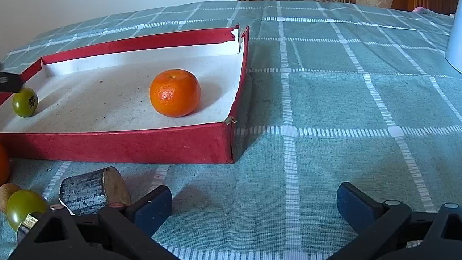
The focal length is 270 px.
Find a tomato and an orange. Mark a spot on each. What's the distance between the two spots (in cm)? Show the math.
Tomato: at (25, 102), depth ≈ 22.4 cm
Orange: at (176, 91), depth ≈ 20.9 cm
Gap across the image ≈ 19.8 cm
Depth gap = 22.4 − 20.9 = 1.5 cm
Straight-line distance = √(gap across the image² + depth gap²) = √(19.8² + 1.5²) = 19.9 cm
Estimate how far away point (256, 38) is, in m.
0.376
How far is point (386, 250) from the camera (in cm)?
6.6
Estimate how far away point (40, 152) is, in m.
0.176
